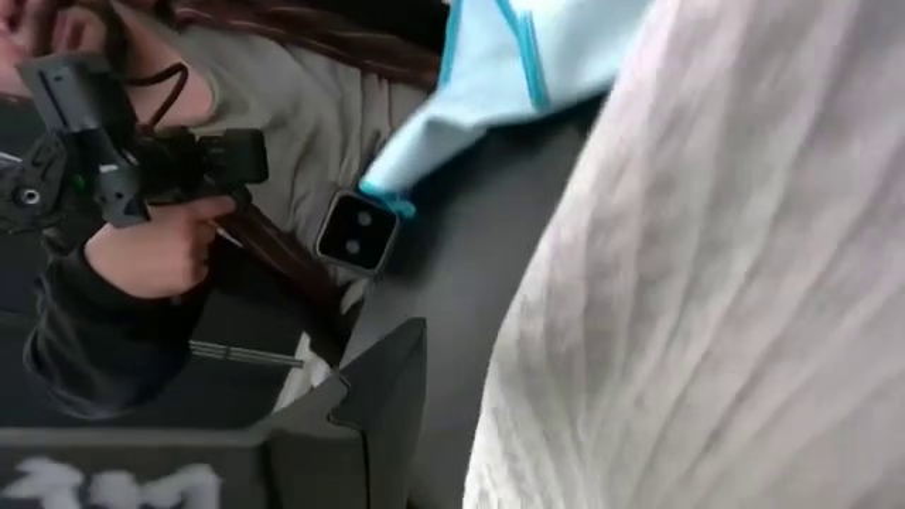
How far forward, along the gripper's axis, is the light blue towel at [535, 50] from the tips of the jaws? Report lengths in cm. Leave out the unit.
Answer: 10.6
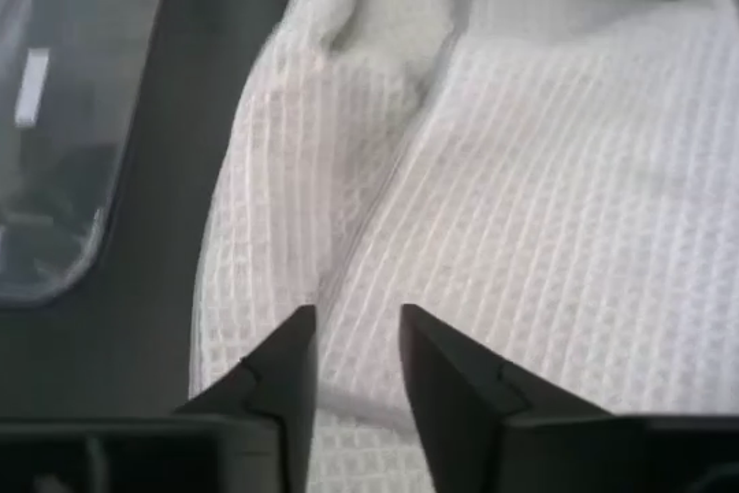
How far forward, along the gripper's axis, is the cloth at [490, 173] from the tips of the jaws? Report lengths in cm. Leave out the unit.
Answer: 8.5
